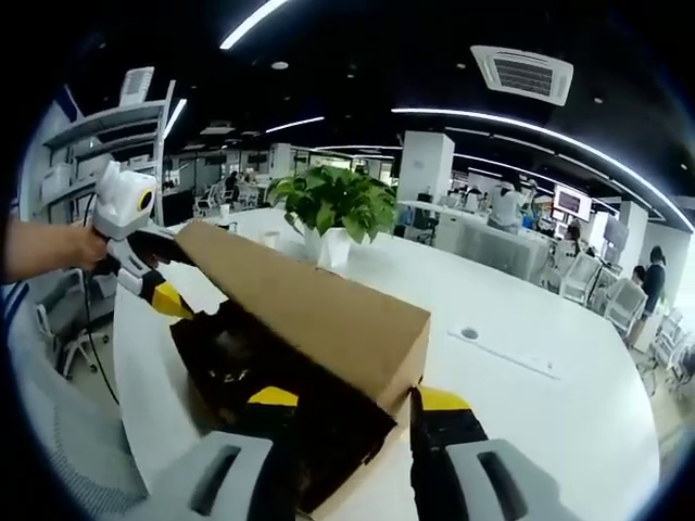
Where along the depth axis is the spot at (419, 180), counting from the camera? Round it.
5.0m
Depth reading at the spot at (406, 163)? Round it.
5.0m
Measure how far the spot at (409, 243) and the spot at (419, 180) are from each other. Round it.
4.7m
What is the distance between the camera and the spot at (178, 178)? Round it.
4.3m
In this image, is the spot at (433, 117) over 2m away from the camera? Reply YES or NO.
YES
I'm trying to tell which is farther from the camera, the spot at (409, 243) or the spot at (207, 154).
The spot at (207, 154)
In this photo, does the spot at (530, 225) lie less than 8.5m from the point the shot was taken from? Reply YES or NO.
YES
The spot at (406, 163) to the spot at (178, 178), how far? Round it.
6.1m
